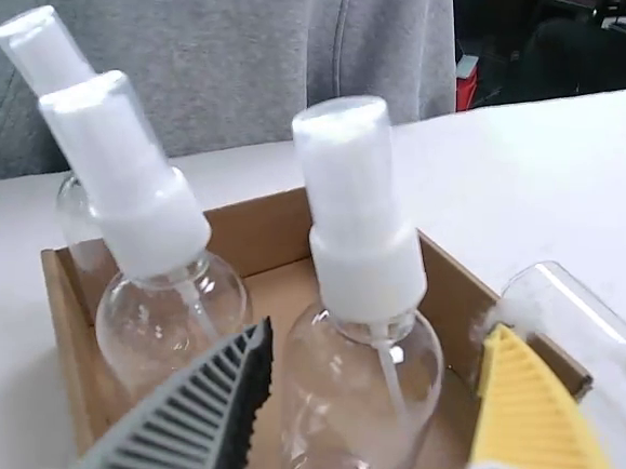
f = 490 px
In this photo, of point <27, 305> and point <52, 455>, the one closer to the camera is point <52, 455>.
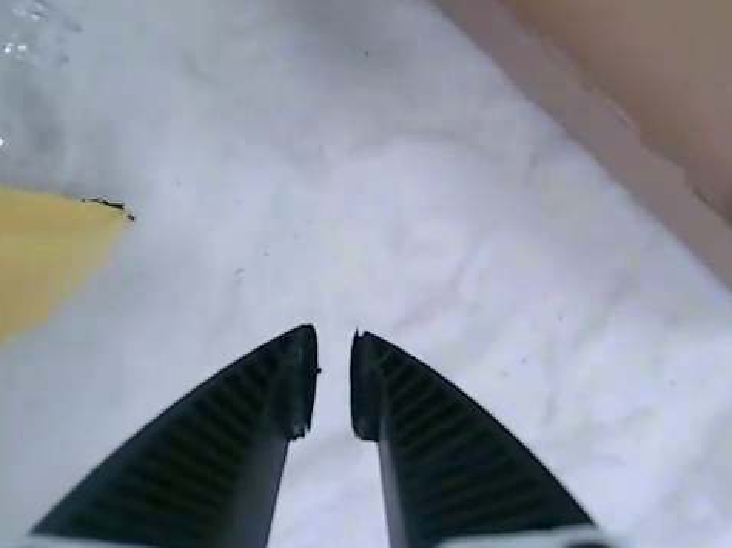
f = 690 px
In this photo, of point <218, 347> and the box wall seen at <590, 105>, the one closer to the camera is the box wall seen at <590, 105>.
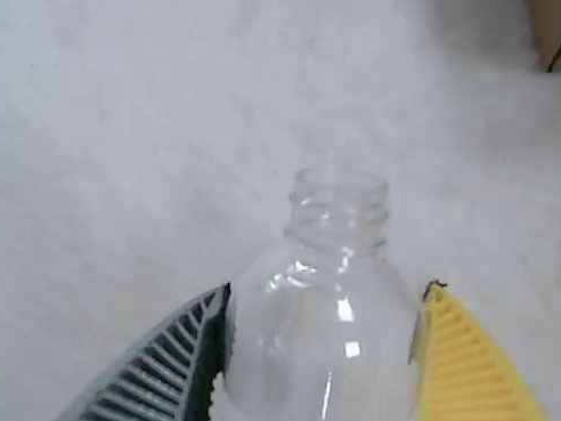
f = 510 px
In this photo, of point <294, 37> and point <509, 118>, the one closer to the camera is point <509, 118>.
